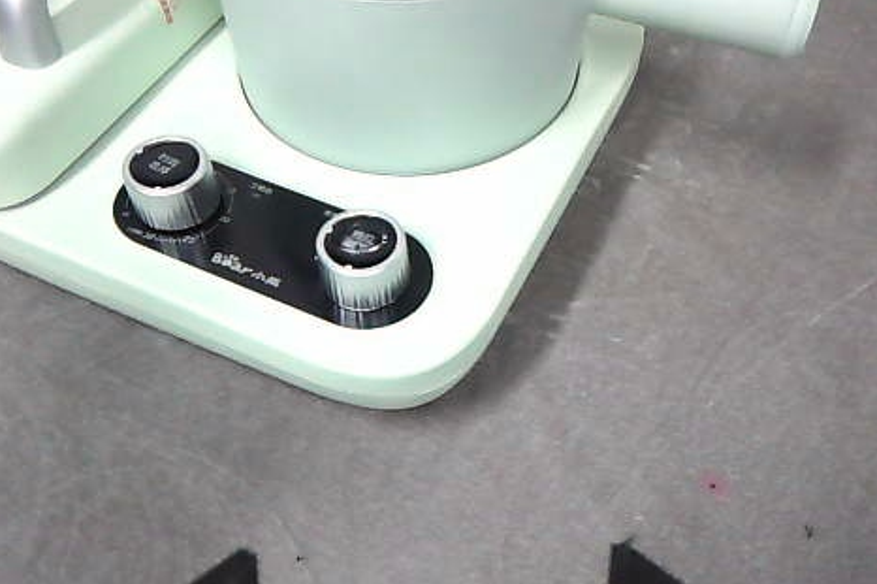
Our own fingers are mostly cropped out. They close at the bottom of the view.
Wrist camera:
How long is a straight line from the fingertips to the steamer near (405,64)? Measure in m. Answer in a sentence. The straight-line distance between the gripper tips and the steamer near (405,64) is 0.229m.
